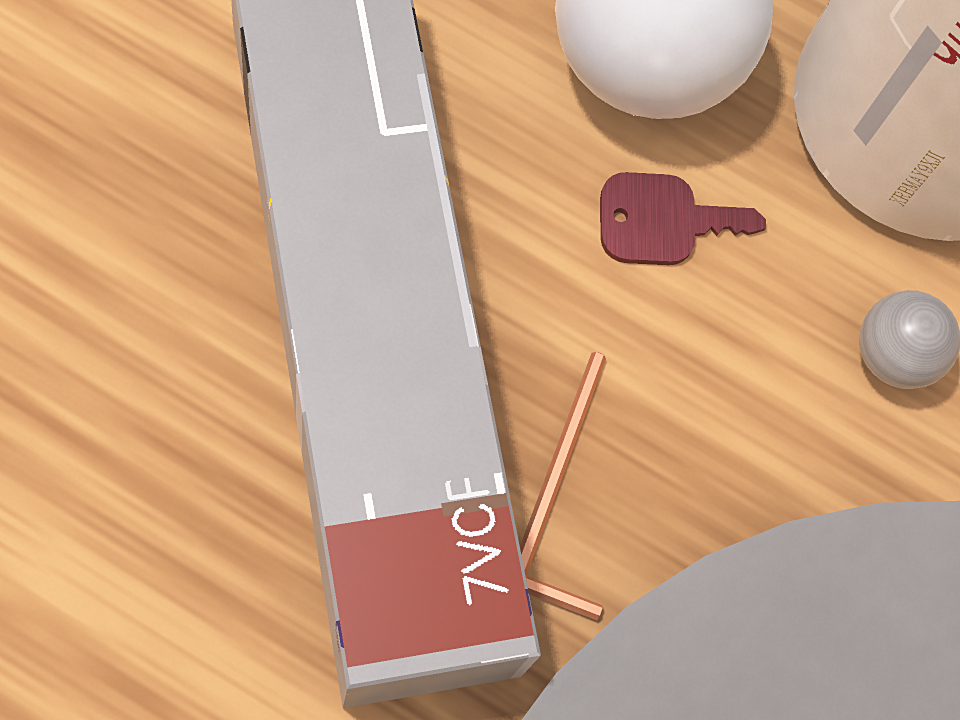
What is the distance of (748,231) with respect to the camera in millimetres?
463

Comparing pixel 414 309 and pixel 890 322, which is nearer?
pixel 414 309

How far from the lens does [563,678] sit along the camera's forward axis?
1.325 feet

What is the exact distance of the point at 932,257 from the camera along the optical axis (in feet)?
1.537

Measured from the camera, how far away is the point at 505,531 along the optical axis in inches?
15.51

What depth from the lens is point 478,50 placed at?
1.554 ft

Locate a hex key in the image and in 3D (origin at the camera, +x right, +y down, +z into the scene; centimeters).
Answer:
(551, 493), at (1.8, 3.4, 43.3)

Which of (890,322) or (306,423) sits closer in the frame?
(306,423)

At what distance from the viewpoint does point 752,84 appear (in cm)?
47.9

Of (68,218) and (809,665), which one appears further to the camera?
(68,218)

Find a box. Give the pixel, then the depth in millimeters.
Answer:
[382, 352], 404 millimeters

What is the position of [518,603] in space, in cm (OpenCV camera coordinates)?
(0.9, 5.5, 38.9)

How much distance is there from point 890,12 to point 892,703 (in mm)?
167

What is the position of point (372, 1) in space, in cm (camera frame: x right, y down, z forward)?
(-2.7, -9.0, 43.2)

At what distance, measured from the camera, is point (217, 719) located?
41.1 centimetres

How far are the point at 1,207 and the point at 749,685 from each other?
22.5cm

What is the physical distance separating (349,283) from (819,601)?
13.8 cm

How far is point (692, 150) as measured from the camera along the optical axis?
1.545 ft

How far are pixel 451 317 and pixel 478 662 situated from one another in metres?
0.082
